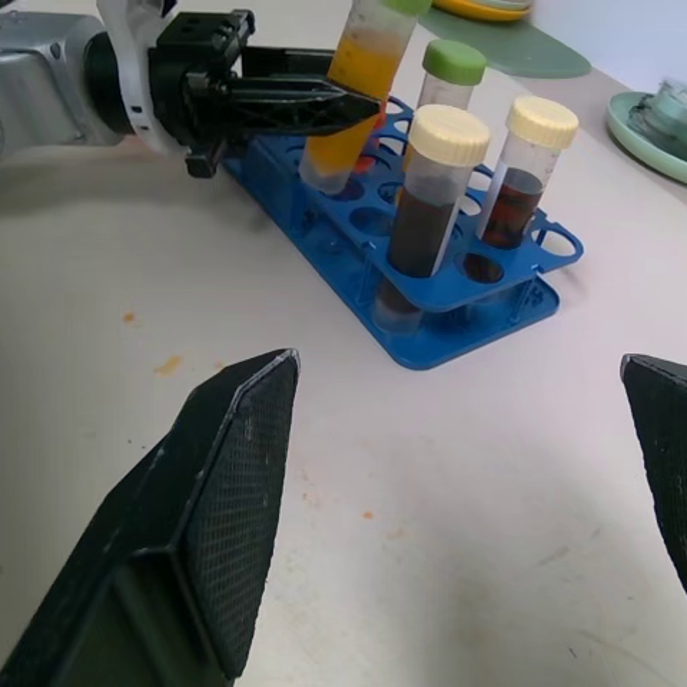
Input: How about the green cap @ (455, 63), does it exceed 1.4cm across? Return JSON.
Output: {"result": true}
